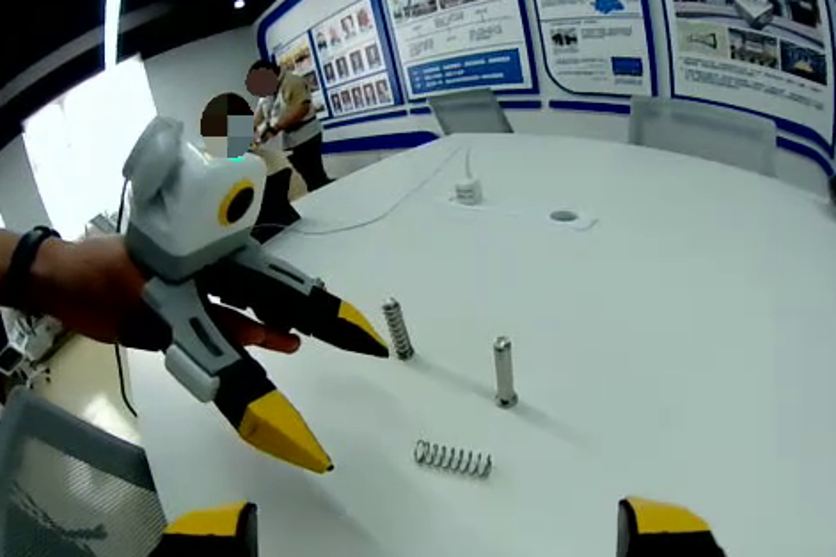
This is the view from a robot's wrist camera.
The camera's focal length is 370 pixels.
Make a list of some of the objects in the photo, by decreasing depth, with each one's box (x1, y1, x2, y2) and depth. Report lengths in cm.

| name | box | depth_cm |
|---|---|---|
| blue white wall poster | [273, 34, 327, 117] | 301.6 |
| gray mesh chair | [428, 89, 513, 135] | 156.6 |
| gray mesh chair | [628, 96, 777, 177] | 68.5 |
| metal spring | [383, 298, 414, 360] | 32.1 |
| silver metal pin | [493, 335, 518, 408] | 26.3 |
| metal spring | [414, 440, 493, 479] | 23.3 |

